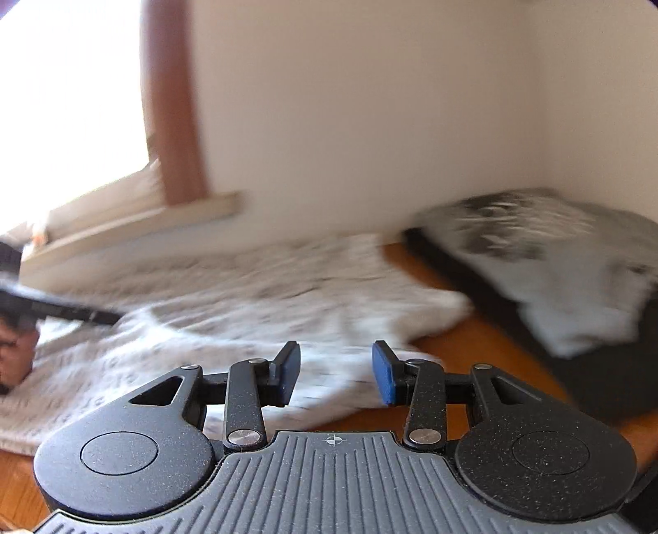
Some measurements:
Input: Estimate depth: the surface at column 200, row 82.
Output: The camera is 33.1 centimeters from the surface at column 200, row 82.
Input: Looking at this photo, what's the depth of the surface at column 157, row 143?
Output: Estimated at 35.1 centimeters.
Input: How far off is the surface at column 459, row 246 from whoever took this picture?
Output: Approximately 32.5 centimeters.
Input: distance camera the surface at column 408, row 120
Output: 39.0 centimeters, roughly.
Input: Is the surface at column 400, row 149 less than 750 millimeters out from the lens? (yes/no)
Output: Yes.
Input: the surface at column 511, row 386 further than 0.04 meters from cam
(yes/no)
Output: Yes.
